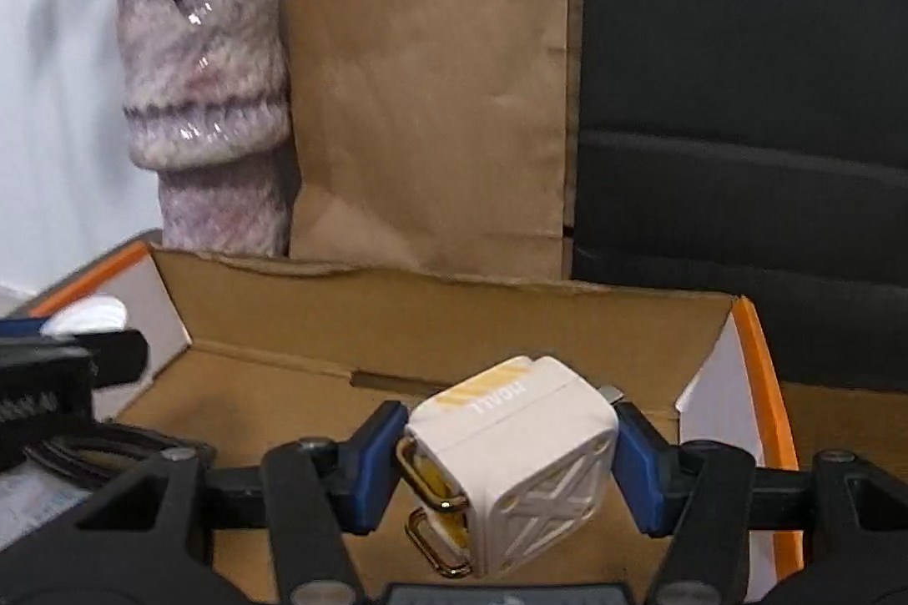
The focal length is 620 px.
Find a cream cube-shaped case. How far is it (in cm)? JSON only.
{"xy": [514, 441], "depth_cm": 12.2}
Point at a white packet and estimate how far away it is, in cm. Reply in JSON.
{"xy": [7, 510], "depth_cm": 16.3}
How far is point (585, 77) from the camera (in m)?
0.295
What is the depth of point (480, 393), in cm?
13.3
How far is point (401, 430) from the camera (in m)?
0.127
